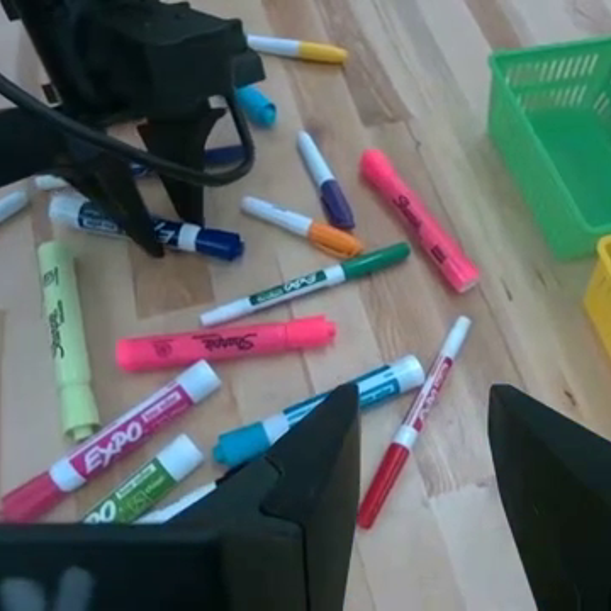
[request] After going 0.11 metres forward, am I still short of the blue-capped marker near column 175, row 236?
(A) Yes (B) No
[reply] A
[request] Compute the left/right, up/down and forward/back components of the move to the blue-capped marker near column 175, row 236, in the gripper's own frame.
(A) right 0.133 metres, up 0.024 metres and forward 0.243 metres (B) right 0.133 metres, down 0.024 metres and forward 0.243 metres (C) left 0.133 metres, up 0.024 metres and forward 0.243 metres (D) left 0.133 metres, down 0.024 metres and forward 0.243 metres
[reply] D
